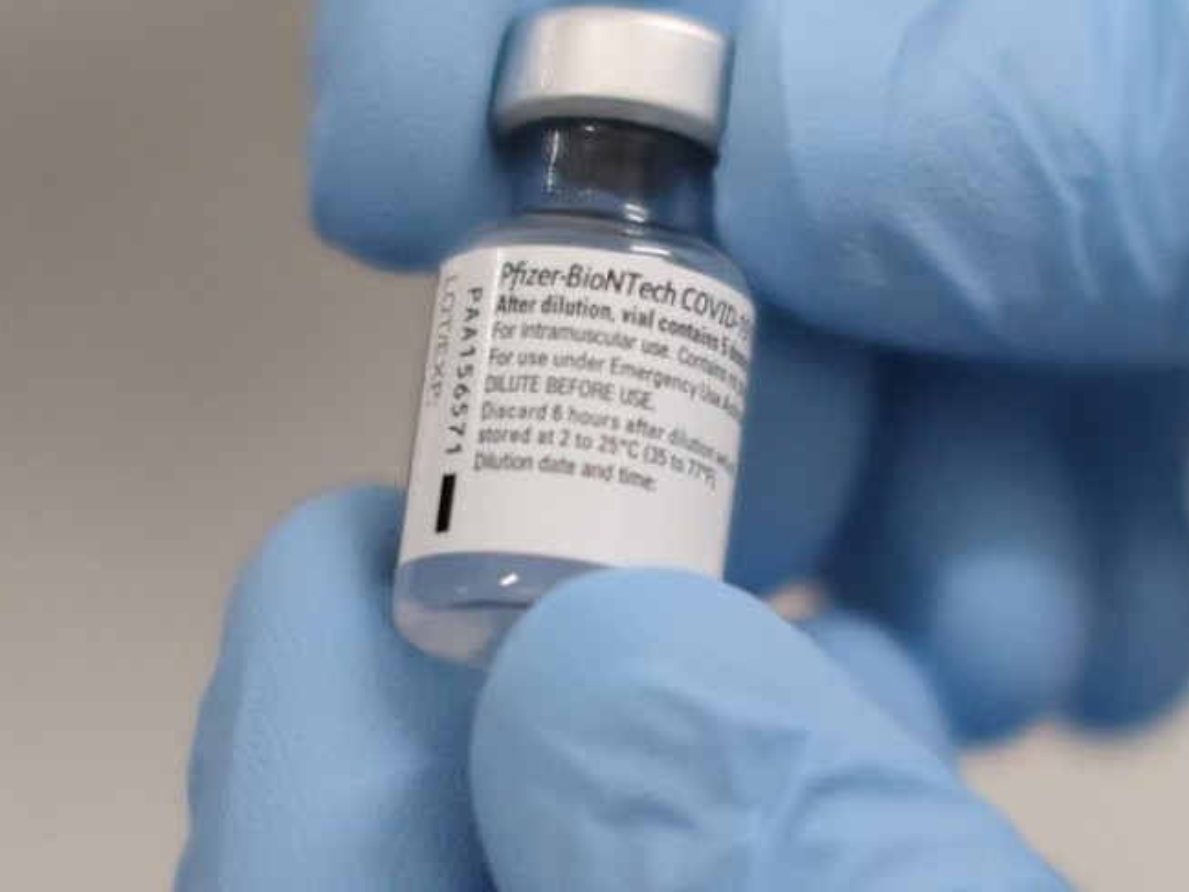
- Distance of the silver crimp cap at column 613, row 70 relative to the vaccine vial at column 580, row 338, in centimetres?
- ~1.6 centimetres
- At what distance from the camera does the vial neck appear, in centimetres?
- ~16.4 centimetres
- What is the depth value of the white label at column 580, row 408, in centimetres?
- ~15.3 centimetres
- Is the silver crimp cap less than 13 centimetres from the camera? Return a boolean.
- False
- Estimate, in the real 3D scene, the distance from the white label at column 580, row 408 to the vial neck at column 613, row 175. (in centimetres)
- ~1.7 centimetres
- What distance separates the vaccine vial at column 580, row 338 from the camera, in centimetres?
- ~15.4 centimetres
